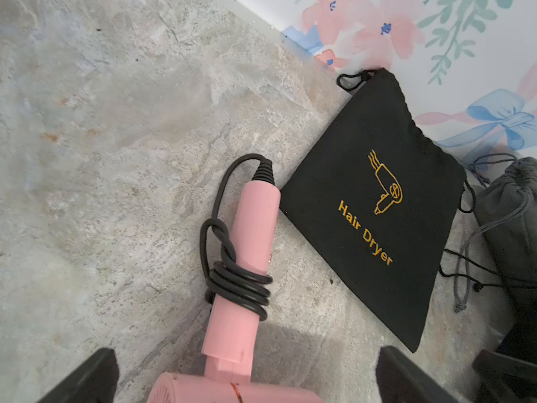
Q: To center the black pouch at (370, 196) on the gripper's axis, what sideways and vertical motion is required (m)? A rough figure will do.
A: Move the gripper 0.14 meters right and 0.04 meters down.
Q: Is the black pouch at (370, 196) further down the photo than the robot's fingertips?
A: No.
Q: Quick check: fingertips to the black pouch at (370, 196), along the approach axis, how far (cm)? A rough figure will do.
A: 22 centimeters forward.
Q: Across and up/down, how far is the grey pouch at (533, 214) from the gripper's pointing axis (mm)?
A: The in-plane displacement from the gripper axis to the grey pouch at (533, 214) amounts to 356 millimeters right and 73 millimeters down.
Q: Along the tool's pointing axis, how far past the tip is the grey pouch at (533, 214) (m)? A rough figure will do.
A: 0.23 meters or so.
